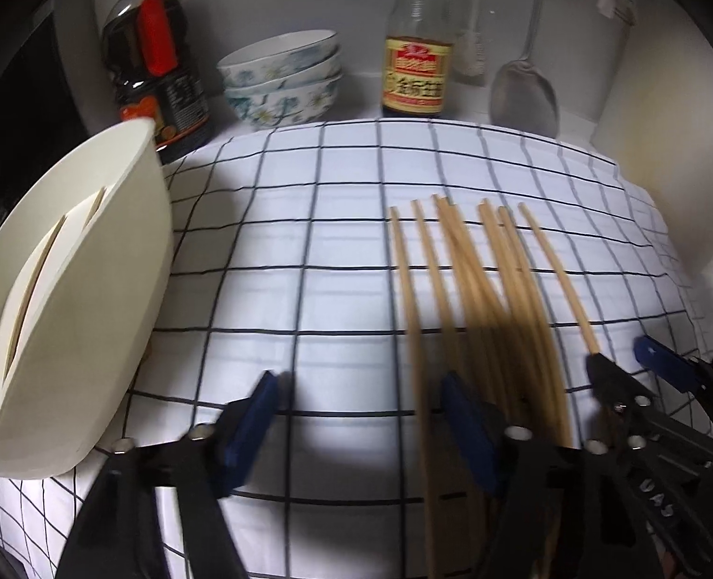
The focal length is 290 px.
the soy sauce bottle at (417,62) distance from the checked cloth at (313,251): 201mm
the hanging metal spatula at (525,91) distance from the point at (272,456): 362mm
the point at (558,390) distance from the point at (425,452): 75mm
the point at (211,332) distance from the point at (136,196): 79mm
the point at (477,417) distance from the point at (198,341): 133mm
